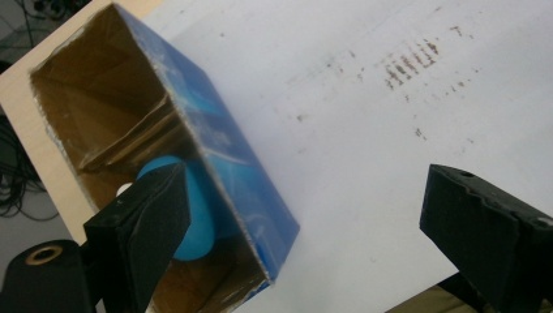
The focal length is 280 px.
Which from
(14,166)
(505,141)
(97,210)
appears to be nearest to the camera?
(97,210)

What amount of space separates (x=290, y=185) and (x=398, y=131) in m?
0.15

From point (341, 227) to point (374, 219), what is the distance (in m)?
0.04

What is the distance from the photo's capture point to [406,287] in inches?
13.39

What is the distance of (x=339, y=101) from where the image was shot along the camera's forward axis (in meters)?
0.35

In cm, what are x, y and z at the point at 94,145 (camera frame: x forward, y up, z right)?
(25.6, 1.1, -16.6)

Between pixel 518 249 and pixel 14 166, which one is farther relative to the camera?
pixel 14 166

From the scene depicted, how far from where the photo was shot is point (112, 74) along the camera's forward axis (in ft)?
0.96

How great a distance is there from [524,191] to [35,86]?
1.656 ft

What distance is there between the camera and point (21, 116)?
45.0 centimetres

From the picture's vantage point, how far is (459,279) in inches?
21.30

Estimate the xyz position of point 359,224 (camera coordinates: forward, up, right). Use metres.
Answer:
(0.349, -0.084, 0.102)

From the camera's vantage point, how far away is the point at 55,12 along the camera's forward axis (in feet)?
3.83

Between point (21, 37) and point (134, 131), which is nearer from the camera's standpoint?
point (134, 131)

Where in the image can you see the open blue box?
(226, 142)

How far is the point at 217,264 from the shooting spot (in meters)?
0.32

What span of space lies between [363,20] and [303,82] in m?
0.11

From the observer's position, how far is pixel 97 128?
275mm
